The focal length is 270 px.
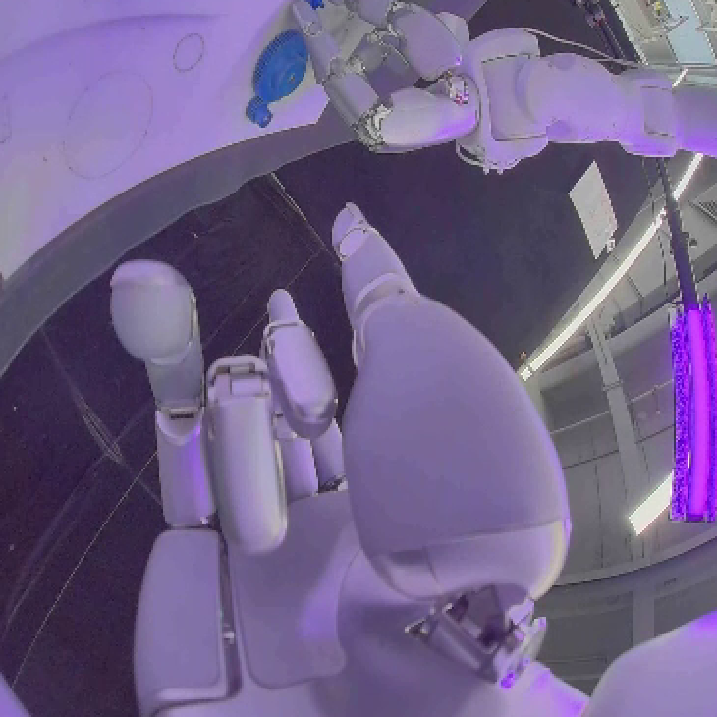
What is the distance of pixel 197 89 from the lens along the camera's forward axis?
0.135m

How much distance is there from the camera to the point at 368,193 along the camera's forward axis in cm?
89.9

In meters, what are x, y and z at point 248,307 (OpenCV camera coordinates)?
(-0.340, -0.122, 0.776)

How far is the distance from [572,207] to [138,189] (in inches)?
53.31

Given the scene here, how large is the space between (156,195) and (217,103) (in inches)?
3.37

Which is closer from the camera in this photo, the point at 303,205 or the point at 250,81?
the point at 250,81

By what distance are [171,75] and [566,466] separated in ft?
10.055

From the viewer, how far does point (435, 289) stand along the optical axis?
39.21 inches

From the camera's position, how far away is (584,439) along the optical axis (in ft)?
6.441

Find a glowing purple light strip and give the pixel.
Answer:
[694, 413]

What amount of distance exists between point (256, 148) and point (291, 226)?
63.2 centimetres

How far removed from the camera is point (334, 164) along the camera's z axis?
865mm

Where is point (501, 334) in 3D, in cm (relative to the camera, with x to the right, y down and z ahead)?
(60.6, -7.2, 103.1)

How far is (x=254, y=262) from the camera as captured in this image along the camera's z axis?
790 mm

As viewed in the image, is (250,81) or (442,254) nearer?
(250,81)

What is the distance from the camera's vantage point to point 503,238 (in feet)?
2.987

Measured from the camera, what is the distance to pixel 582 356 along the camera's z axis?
2.201 metres
